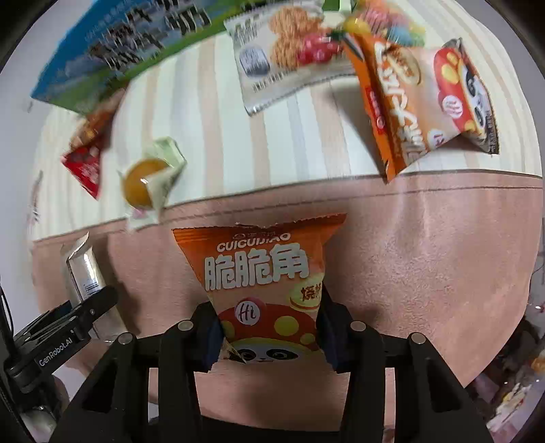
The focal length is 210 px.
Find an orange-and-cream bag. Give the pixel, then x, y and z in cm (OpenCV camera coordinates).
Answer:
[419,102], at (8.3, -7.2, 8.0)

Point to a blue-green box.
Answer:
[116,48]

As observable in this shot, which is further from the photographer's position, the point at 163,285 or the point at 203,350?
the point at 163,285

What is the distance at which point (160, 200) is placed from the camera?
0.438 feet

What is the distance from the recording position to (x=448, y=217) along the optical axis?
9.9 cm

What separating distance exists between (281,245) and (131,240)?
13.0cm

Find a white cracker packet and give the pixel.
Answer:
[273, 58]

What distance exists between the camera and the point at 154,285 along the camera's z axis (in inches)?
5.55

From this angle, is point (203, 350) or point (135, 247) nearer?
point (203, 350)

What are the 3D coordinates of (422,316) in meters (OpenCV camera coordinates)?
(0.099, 0.056, 0.103)

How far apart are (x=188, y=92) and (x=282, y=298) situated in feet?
0.488

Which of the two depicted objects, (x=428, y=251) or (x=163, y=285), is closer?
(x=428, y=251)

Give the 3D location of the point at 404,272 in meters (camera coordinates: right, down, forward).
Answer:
(0.081, 0.026, 0.109)

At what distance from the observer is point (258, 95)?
115mm

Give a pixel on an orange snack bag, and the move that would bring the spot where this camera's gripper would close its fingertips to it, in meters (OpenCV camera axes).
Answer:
(266, 283), offset (-0.003, -0.016, -0.051)

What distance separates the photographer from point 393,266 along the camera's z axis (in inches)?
4.35

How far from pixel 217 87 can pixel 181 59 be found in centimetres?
6.3

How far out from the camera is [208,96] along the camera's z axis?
11.9cm

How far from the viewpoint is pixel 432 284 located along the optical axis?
10.3 centimetres

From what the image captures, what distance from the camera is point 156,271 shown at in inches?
5.46

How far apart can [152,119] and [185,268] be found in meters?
0.118

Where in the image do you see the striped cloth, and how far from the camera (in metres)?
(221, 136), 0.122 metres
